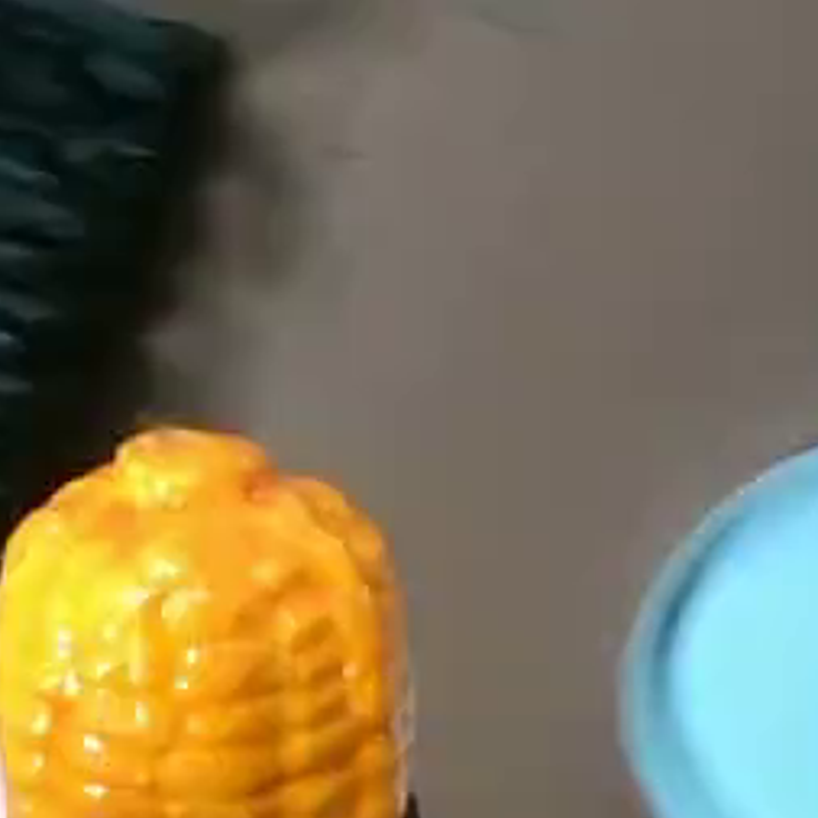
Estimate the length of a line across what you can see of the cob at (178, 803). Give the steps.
Real size ≈ 3.8 cm
Edge pixels: (8, 803), (405, 803)
Size in pixels = 405 - 8 = 397 px
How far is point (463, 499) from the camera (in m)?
0.424
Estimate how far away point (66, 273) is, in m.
0.372
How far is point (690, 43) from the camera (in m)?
0.379
